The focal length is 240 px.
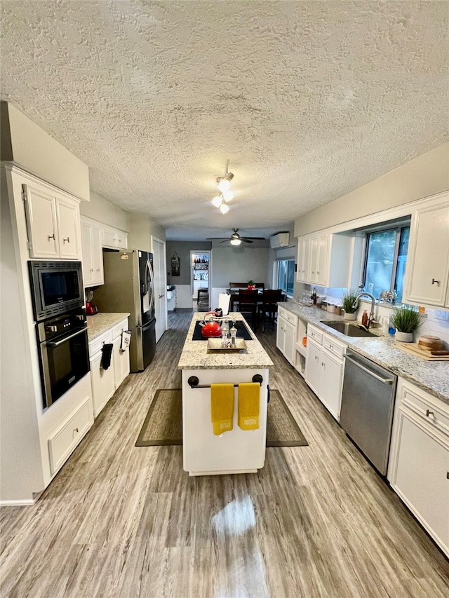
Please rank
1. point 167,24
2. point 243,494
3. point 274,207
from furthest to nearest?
point 274,207 > point 243,494 > point 167,24

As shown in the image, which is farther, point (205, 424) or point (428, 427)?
point (205, 424)

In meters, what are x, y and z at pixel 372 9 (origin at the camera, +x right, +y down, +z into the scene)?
(0.52, -1.01, 0.82)

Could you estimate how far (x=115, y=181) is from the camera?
2.58 m

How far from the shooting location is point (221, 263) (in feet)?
26.8

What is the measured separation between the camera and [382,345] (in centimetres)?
211

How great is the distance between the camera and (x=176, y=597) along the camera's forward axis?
115 cm

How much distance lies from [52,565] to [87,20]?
2536mm

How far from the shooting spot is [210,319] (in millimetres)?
2850

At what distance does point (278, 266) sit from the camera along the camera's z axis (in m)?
7.43

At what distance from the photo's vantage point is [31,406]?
1531 mm

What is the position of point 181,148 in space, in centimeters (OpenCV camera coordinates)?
(-34, -118, 186)

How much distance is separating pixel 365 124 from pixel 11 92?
80.2 inches

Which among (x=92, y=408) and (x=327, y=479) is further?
(x=92, y=408)

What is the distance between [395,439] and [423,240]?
1.53 metres

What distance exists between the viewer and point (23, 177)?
1.44 meters

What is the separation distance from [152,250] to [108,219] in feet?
3.93

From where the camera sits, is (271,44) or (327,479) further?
(327,479)

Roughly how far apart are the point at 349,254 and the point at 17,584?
4.15 m

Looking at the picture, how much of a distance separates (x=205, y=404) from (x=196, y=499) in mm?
634

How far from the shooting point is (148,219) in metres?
4.30

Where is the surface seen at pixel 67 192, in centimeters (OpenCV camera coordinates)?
(-124, -85, 187)

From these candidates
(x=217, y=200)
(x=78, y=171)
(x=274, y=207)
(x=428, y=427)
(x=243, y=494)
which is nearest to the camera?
(x=428, y=427)
